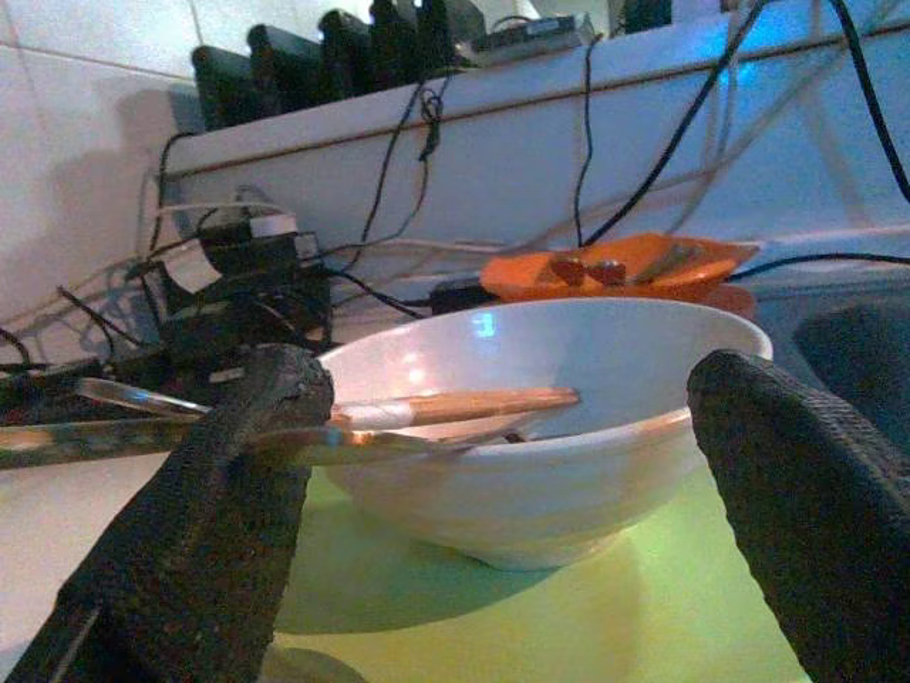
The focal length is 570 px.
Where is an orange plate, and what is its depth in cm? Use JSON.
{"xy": [700, 276], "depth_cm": 36.2}
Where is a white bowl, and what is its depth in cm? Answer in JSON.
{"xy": [542, 504], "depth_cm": 13.3}
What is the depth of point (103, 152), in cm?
65.2
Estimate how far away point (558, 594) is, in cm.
16.7
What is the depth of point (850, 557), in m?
0.06
